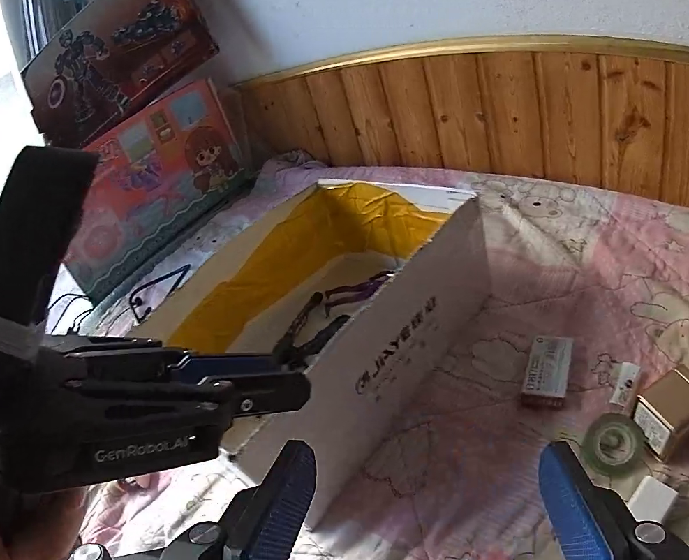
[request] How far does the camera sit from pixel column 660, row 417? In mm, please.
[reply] Around 222 mm.
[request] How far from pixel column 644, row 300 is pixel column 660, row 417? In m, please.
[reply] approx 0.175 m
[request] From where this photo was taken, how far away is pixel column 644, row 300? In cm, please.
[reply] Roughly 35.4 cm.
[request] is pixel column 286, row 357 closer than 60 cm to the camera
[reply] Yep.
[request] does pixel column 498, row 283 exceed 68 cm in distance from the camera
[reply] Nope.
